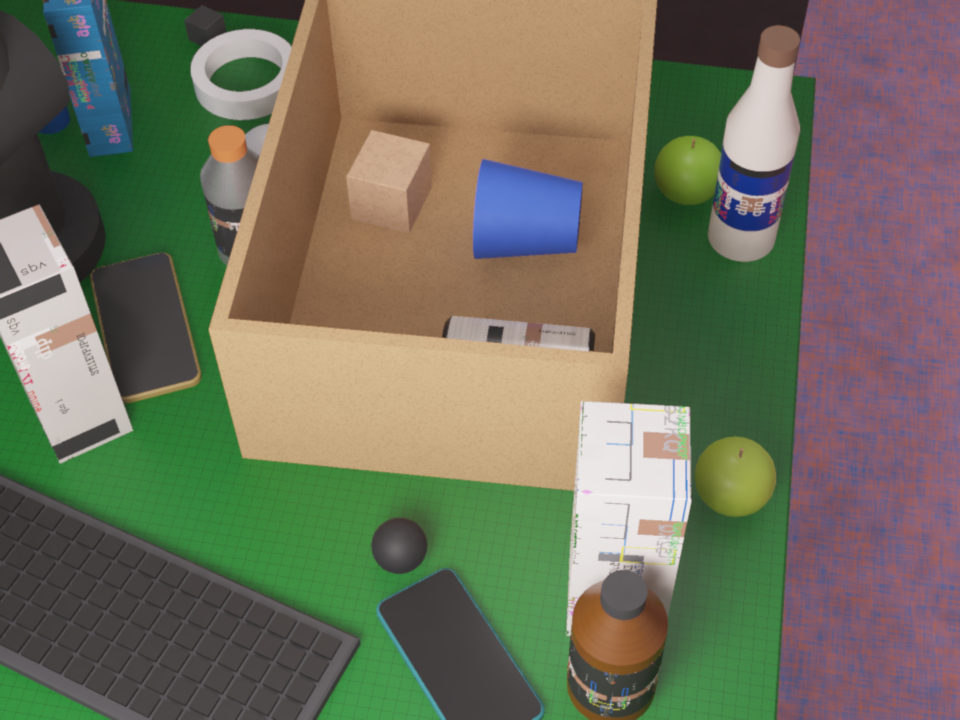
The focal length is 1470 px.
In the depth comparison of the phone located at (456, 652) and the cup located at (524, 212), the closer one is the phone.
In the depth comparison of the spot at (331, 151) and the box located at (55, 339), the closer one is the box located at (55, 339).
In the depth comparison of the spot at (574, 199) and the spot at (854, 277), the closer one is the spot at (574, 199).
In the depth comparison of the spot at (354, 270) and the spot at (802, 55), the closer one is the spot at (354, 270).
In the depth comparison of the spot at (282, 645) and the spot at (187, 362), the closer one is the spot at (282, 645).
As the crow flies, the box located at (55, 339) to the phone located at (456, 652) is 0.37 m.
